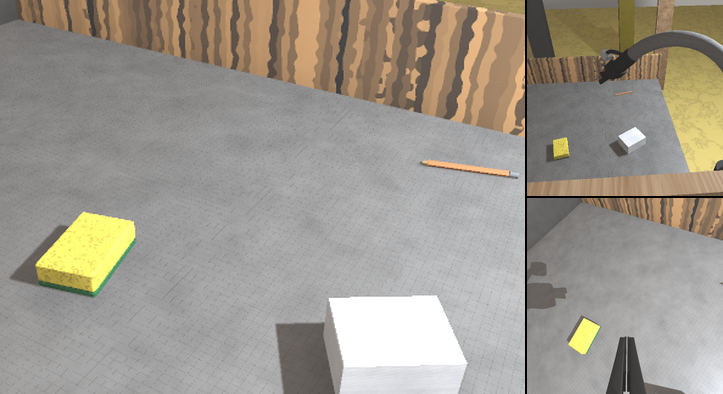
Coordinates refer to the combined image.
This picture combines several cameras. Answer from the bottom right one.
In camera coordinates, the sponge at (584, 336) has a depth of 37.7 cm.
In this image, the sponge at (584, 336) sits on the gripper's left.
